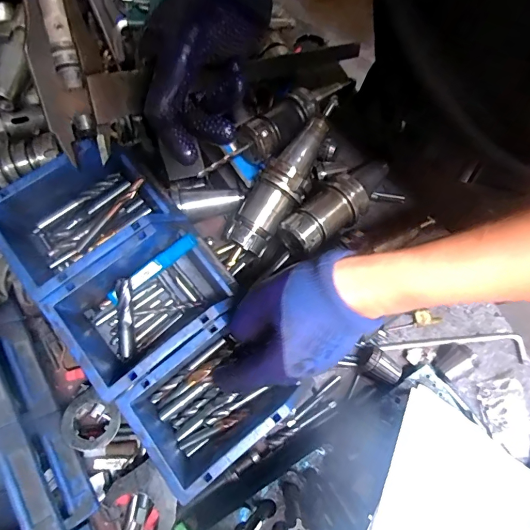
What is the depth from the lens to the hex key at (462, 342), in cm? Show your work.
Edges: (380, 344), (528, 357)
Real size parallel to the image plane ≈ 17.2 cm
Size in pixels = √((528 − 380)² + (357 − 344)²) = 149 px
Focal length ≈ 380 px
Depth = focal length × real size ÷ size in pixels = 380 × 17.2 ÷ 149 = 43.9 cm
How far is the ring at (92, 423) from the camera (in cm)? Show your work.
Edges: (111, 403), (75, 450)
Real size parallel to the image plane ≈ 6.1 cm
Size in pixels = √((111 − 75)² + (450 − 403)²) = 59 px
Depth = focal length × real size ÷ size in pixels = 380 × 6.1 ÷ 59 = 39.3 cm
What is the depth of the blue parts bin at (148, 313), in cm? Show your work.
Edges: (71, 353), (209, 249)
Real size parallel to the image plane ≈ 16.6 cm
Size in pixels = √((209 − 71)² + (353 − 249)²) = 173 px
Depth = focal length × real size ÷ size in pixels = 380 × 16.6 ÷ 173 = 36.5 cm
